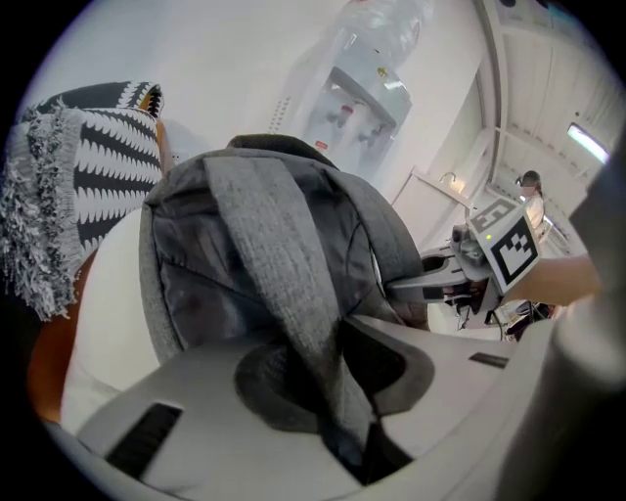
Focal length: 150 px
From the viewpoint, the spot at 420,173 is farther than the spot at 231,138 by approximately 51.8 cm.
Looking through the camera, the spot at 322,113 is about 25.4 cm away.
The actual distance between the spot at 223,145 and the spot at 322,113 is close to 38.5 cm.
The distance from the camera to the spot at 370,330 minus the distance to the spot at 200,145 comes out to -28.1 cm.
